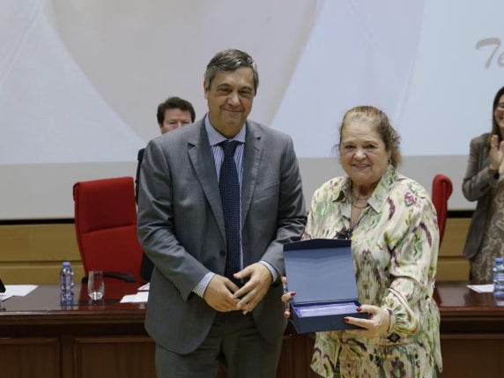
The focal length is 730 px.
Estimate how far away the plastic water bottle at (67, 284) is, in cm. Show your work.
Edge pixels: (67, 261), (67, 306)
True size ≈ 18.8 cm
Apparent size = 306 − 261 = 45 px
Depth = focal length × true size / apparent size = 730 × 18.8 / 45 = 305.0 cm
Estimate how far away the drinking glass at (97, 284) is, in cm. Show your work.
Edge pixels: (96, 270), (96, 301)
True size ≈ 12.8 cm
Apparent size = 301 − 270 = 31 px
Depth = focal length × true size / apparent size = 730 × 12.8 / 31 = 301.4 cm
